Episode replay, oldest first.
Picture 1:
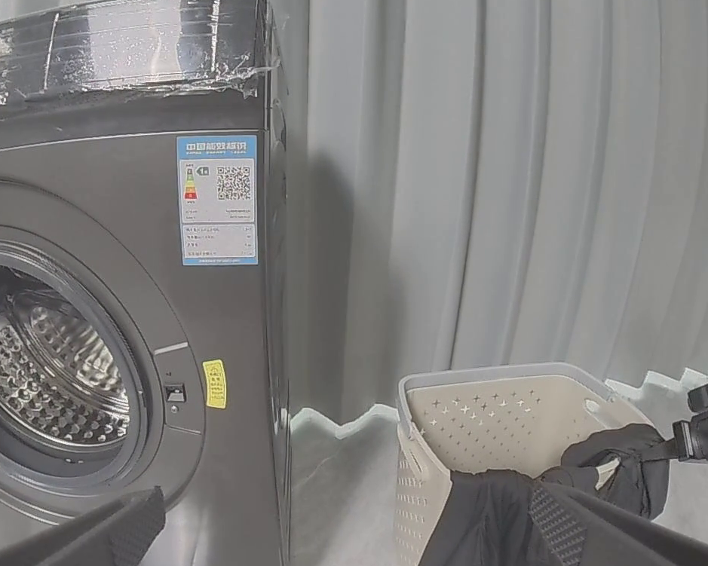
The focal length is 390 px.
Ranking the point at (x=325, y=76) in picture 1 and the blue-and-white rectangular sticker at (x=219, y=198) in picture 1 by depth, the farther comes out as the point at (x=325, y=76) in picture 1.
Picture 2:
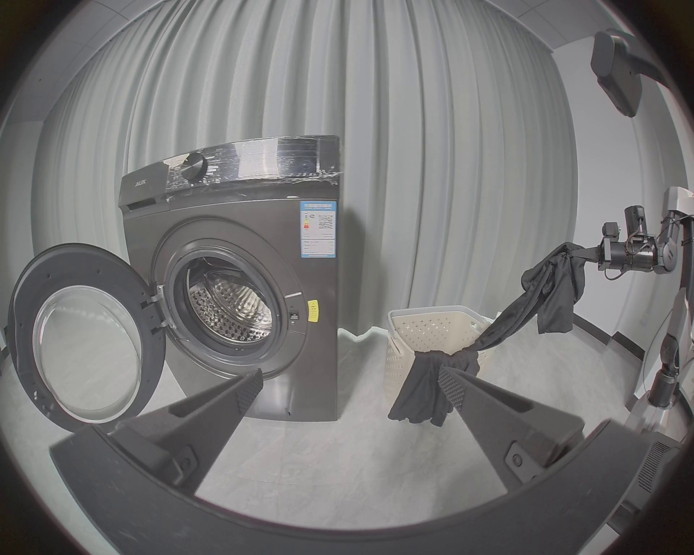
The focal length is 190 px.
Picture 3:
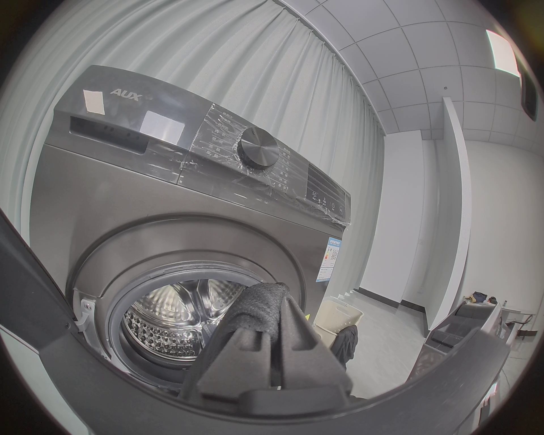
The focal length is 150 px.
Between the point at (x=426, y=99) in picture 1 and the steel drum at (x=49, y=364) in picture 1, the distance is 0.957 m.
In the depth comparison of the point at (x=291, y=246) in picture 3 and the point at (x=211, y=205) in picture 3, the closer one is the point at (x=211, y=205) in picture 3.
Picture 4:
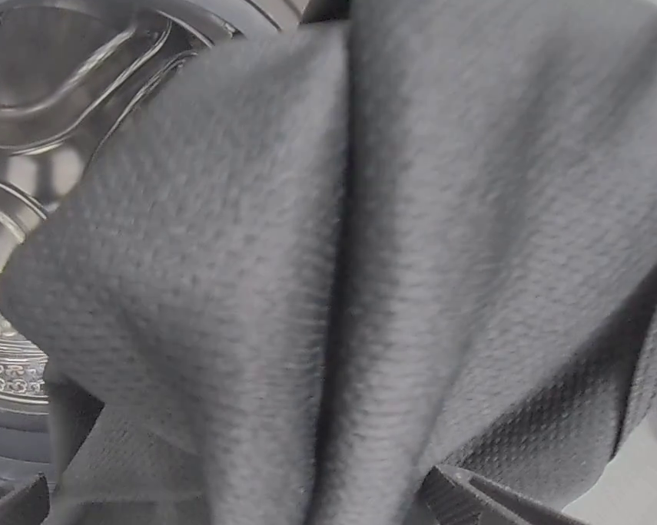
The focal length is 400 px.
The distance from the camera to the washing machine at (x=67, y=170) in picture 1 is 0.288 m.
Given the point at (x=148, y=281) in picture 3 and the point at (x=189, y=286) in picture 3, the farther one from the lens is the point at (x=189, y=286) in picture 3.
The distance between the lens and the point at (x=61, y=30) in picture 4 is 0.333 m.
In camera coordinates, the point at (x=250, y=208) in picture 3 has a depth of 0.203 m.
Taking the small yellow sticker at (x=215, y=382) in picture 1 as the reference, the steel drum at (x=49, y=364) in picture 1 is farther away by 0.205 m.
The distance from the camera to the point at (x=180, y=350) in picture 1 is 0.357 m.
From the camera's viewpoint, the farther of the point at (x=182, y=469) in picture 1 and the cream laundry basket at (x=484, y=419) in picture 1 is the cream laundry basket at (x=484, y=419) in picture 1.
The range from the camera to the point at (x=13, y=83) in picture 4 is 0.310 m.
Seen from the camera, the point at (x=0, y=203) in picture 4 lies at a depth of 0.336 m.
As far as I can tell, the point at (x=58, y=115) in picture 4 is 0.350 m from the camera.
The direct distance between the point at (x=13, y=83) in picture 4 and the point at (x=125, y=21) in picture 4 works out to 0.150 m.
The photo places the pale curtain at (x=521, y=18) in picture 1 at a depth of 0.795 m.
